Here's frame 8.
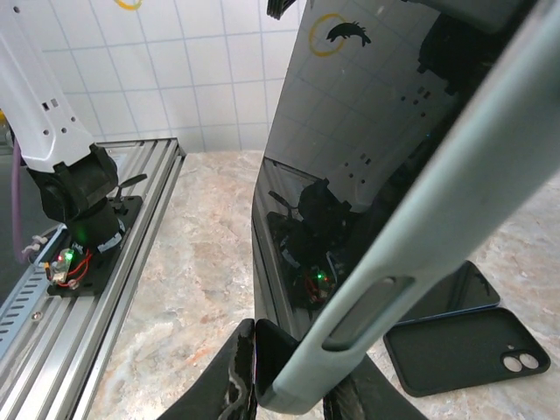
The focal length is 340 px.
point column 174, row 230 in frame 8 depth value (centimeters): 51.9
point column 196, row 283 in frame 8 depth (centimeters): 43.7
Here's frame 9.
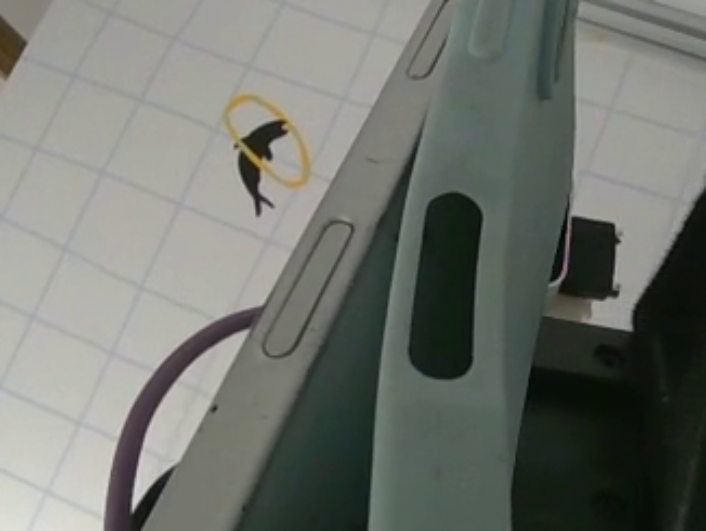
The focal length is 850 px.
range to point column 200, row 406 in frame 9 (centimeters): 76.6
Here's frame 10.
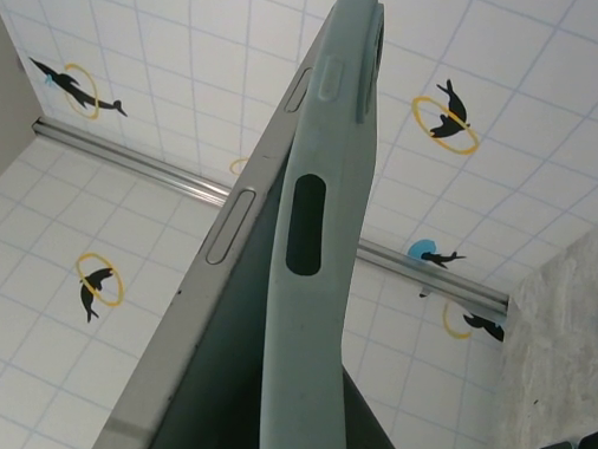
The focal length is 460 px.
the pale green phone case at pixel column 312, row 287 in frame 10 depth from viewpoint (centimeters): 6.9
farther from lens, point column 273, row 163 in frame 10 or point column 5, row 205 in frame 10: point column 5, row 205 in frame 10
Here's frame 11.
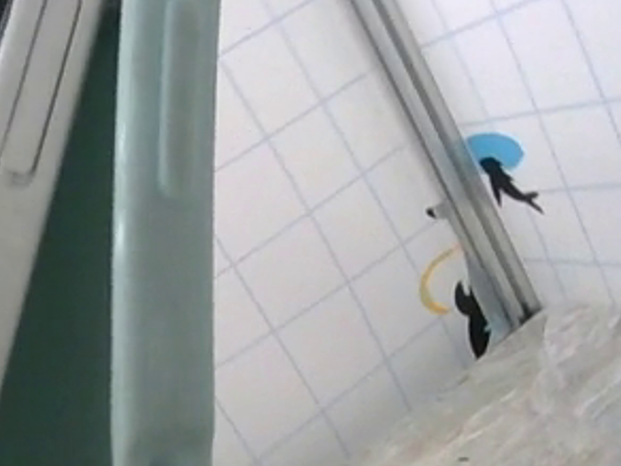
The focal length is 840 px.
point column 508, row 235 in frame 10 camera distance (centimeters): 71.2
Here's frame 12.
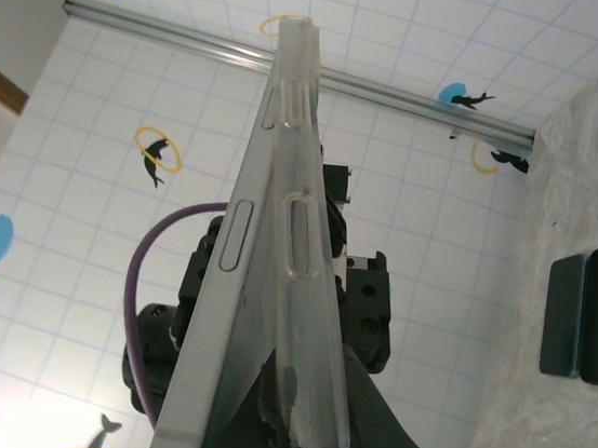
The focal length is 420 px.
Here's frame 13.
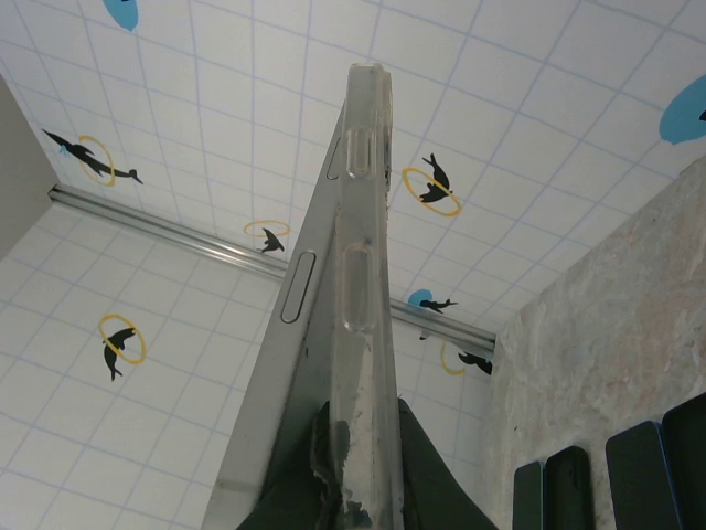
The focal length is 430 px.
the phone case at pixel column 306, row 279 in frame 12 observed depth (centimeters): 8.1
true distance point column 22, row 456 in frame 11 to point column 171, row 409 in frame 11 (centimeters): 2.7
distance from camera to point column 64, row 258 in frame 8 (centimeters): 44.6
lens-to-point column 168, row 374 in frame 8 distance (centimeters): 34.7
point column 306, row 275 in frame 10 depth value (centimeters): 7.0
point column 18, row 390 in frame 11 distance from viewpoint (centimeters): 9.3
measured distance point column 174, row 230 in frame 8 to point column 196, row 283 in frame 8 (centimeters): 11.6
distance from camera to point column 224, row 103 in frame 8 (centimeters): 70.4
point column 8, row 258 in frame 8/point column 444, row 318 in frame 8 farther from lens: point column 8, row 258 in frame 8
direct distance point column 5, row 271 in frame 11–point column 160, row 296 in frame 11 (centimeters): 1.6
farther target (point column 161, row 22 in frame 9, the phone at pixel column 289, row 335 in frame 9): point column 161, row 22 in frame 9
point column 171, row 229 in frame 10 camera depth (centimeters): 85.1
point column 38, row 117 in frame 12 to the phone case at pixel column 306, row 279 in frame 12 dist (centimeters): 91.3
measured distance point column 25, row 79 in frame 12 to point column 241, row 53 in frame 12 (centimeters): 174.7
